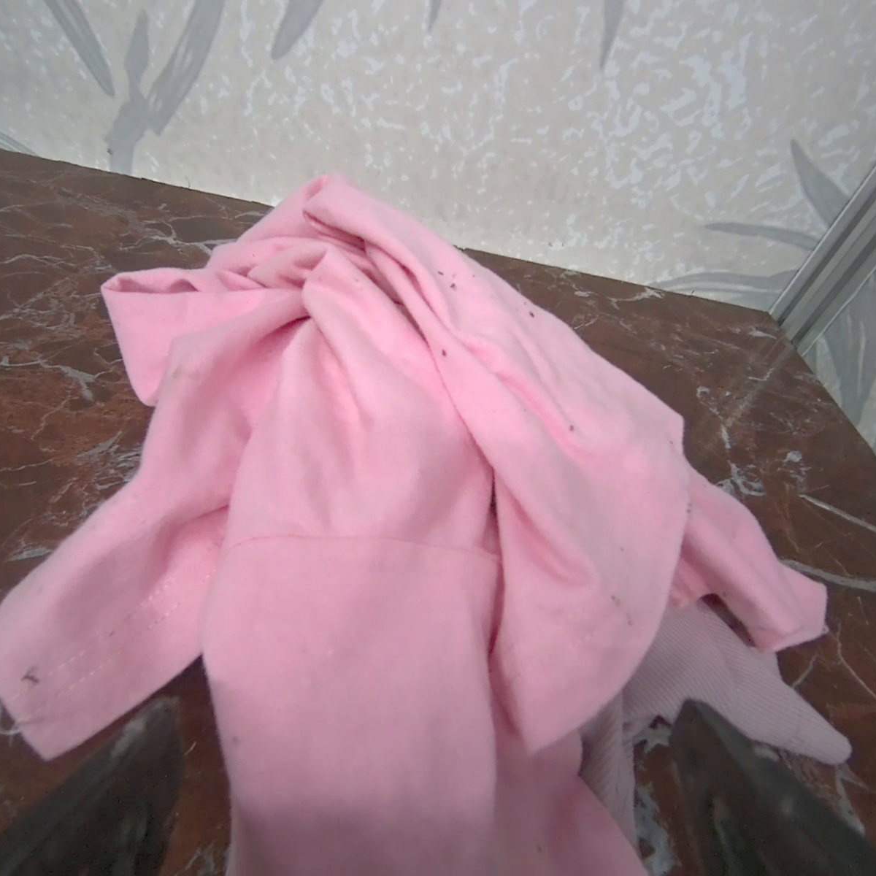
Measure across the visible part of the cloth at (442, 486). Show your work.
True size ≈ 18.9 cm
Edges: (231, 790), (559, 320)
Size in the image = √((559 − 231)² + (790 − 320)²) = 573 px
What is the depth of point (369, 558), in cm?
11.9
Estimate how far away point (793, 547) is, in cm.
25.1
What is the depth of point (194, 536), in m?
0.143
